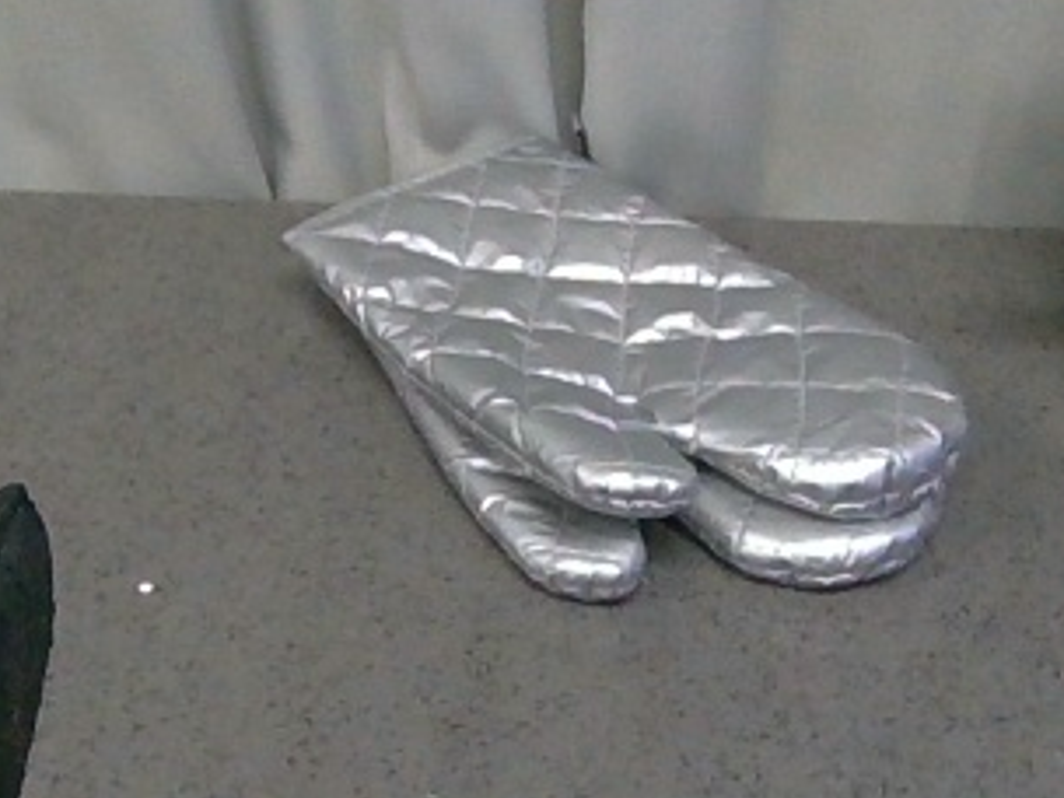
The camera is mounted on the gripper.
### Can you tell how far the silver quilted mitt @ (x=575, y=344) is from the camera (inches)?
About 21.2 inches

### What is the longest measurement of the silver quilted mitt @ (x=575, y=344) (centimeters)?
About 27.3 centimeters

